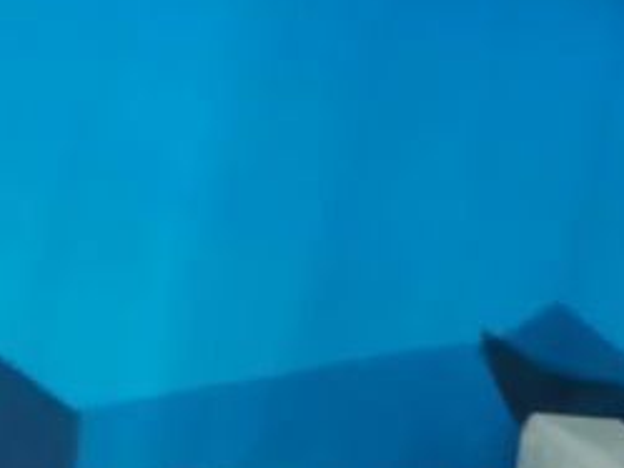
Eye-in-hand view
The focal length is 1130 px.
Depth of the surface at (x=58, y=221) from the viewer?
It's about 0.323 meters away.
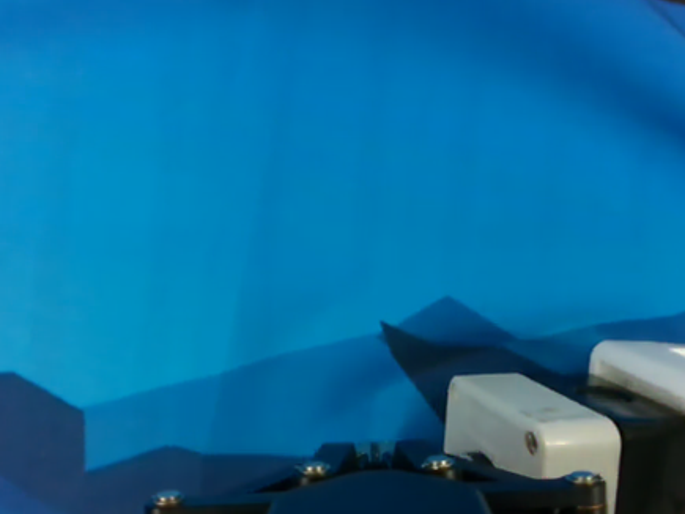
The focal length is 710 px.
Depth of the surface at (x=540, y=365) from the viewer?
It's about 0.307 meters away.
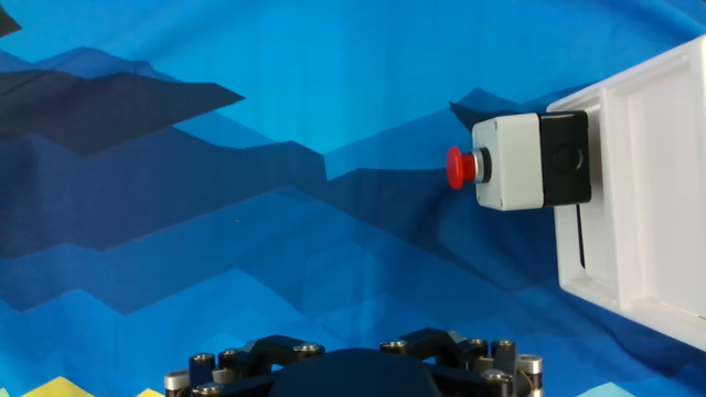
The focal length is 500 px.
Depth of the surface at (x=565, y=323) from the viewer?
It's about 0.454 meters away.
